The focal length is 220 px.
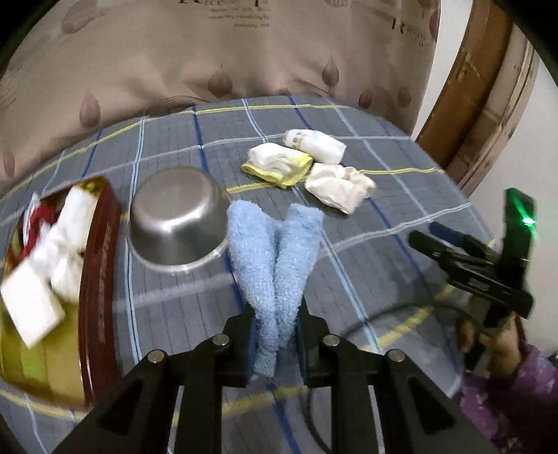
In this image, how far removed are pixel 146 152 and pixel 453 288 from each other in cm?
50.3

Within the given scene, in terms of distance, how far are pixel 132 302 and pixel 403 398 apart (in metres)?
0.209

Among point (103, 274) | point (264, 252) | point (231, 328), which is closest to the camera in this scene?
point (231, 328)

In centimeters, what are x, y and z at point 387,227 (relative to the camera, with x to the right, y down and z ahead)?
(14.8, -1.8, 25.6)

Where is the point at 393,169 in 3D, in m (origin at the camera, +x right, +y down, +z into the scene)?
(0.222, -0.135, 0.344)

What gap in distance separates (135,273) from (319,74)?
0.549m

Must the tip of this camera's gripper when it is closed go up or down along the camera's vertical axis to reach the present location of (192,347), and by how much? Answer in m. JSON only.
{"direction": "down", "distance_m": 0.052}

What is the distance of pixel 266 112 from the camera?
37.0 centimetres

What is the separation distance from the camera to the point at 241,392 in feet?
0.445

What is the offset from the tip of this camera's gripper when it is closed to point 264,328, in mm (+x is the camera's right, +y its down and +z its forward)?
(-5, 6, -35)

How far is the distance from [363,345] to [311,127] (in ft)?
1.236

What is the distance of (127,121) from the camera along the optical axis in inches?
11.78

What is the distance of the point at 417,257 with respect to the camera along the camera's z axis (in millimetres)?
234

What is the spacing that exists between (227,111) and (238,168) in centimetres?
17.6

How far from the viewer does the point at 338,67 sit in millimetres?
392

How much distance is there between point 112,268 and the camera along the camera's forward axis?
17.1 centimetres

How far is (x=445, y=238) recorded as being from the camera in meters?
0.225

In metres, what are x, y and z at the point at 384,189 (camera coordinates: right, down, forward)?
(0.173, -0.081, 0.302)

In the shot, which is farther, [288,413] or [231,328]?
[288,413]

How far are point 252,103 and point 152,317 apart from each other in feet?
1.359

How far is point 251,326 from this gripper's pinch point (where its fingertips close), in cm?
4.7

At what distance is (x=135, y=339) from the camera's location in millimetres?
144

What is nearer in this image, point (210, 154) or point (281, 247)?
point (281, 247)

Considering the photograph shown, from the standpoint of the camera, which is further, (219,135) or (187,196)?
(219,135)

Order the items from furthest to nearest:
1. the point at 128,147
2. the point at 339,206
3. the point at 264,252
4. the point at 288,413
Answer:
the point at 128,147 > the point at 339,206 > the point at 288,413 > the point at 264,252

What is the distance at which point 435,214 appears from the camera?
294 millimetres

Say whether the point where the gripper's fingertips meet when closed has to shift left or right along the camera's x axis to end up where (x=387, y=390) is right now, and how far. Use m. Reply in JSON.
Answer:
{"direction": "right", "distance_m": 0.037}
